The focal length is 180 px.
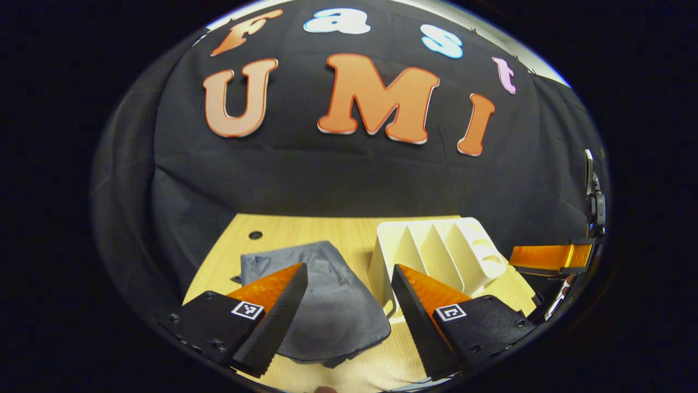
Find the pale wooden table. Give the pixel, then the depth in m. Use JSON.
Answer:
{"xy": [283, 232], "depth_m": 0.661}

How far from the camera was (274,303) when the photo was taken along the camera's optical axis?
8.2cm

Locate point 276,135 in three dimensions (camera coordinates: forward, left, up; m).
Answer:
(0.494, 0.228, 0.240)

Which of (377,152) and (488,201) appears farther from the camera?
(488,201)

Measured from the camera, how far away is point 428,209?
0.774 metres

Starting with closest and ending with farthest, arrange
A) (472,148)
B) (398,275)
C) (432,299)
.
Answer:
1. (432,299)
2. (398,275)
3. (472,148)

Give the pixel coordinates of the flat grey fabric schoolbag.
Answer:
[322,305]

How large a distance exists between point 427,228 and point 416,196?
11.66 inches

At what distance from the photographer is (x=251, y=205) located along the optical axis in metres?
0.674

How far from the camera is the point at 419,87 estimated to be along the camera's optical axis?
0.389 m

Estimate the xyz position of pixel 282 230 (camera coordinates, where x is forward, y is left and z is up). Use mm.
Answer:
(675, 269, -137)

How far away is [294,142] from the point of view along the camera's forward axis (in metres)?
0.521

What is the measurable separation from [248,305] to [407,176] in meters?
0.663

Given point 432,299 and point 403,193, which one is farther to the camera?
point 403,193

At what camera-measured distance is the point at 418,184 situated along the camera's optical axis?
671 mm

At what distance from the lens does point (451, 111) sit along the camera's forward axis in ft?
1.450

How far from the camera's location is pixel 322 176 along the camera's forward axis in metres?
0.618

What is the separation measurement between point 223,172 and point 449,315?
2.481 ft

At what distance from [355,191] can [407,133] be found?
1.021 ft
